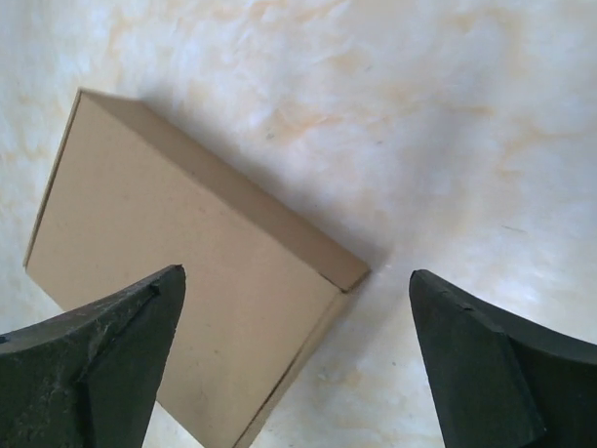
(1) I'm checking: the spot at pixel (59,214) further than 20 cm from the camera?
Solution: Yes.
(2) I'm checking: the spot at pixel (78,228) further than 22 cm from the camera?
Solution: Yes.
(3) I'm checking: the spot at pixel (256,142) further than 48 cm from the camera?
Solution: No.
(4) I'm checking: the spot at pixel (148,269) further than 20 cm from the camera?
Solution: Yes.
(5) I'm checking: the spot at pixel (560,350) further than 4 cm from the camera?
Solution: Yes.
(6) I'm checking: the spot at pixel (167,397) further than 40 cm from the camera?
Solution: No.
